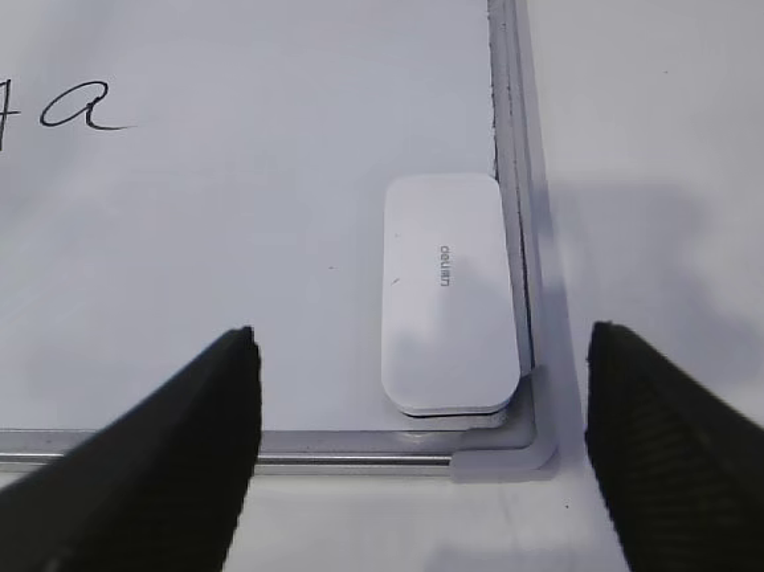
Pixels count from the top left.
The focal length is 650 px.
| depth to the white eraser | 12.4 inches |
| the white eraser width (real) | 2.4 inches |
